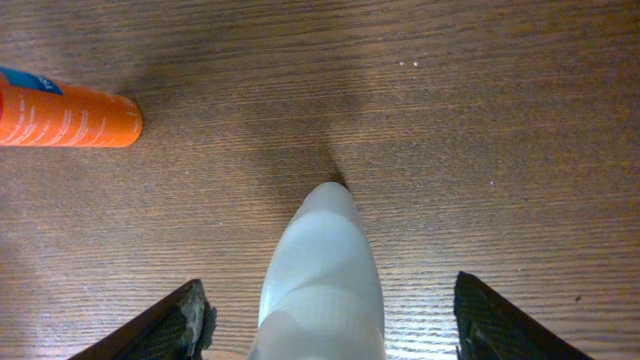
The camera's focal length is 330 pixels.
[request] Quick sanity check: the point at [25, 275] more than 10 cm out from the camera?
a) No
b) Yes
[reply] b
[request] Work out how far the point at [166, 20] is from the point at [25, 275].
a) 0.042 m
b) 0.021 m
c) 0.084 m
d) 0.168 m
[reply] d
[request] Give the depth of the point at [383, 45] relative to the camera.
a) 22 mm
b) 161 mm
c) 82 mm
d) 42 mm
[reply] b
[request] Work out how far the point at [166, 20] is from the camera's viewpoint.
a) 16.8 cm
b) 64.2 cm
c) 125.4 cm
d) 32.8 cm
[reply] a
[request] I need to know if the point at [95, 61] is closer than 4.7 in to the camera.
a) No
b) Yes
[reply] a
